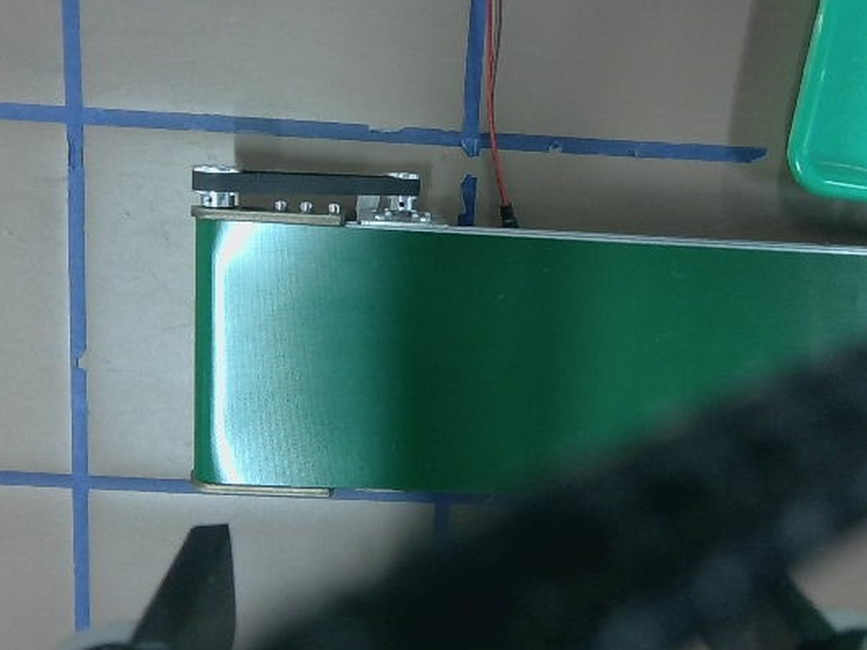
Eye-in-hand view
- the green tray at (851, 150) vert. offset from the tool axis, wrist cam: 0.10 metres up
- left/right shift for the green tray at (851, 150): 0.27 metres to the right
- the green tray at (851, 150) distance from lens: 0.47 metres
